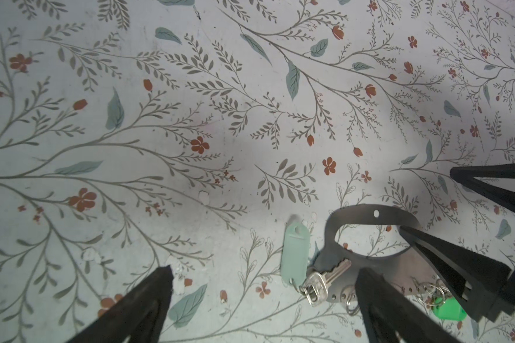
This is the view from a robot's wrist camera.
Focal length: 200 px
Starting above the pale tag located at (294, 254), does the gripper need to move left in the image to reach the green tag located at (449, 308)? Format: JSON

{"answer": "no"}

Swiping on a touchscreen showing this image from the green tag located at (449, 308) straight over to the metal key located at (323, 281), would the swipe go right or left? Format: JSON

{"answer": "left"}

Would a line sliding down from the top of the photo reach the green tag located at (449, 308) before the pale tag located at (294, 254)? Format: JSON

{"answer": "no"}

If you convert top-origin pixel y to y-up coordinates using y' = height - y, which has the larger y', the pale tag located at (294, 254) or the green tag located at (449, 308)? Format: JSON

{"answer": "the pale tag"}

